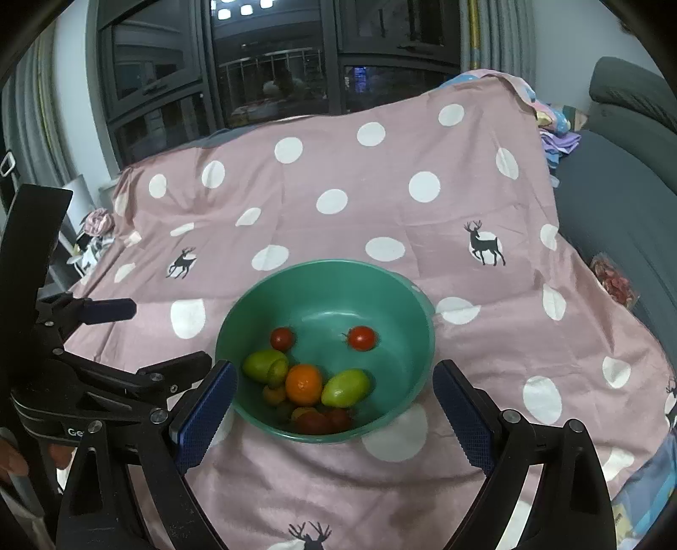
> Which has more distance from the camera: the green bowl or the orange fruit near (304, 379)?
the green bowl
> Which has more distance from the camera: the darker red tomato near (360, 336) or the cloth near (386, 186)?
the cloth
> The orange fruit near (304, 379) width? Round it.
Maybe 4 cm.
